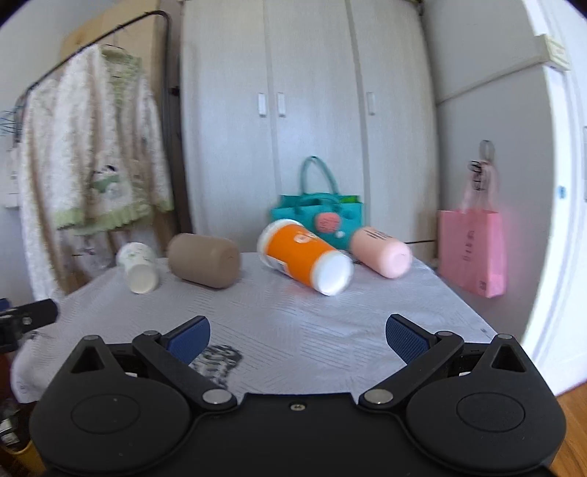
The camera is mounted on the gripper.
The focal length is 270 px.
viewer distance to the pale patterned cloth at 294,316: 31.6 centimetres
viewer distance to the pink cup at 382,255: 38.3 centimetres
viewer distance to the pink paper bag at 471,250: 77.1 centimetres
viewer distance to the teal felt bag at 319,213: 85.1 centimetres
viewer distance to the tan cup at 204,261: 37.5 centimetres
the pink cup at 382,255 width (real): 5.8 centimetres
